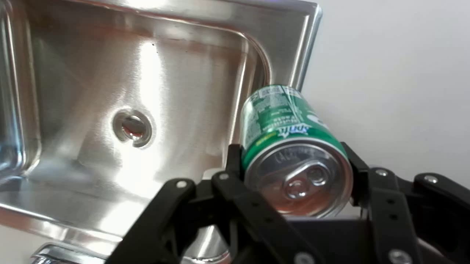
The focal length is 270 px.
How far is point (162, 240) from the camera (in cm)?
8.8
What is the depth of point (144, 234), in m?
0.089
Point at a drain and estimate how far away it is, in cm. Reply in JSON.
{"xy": [131, 124], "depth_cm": 42.3}
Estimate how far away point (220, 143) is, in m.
0.406
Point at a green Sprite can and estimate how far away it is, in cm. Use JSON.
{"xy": [296, 165], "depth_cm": 13.4}
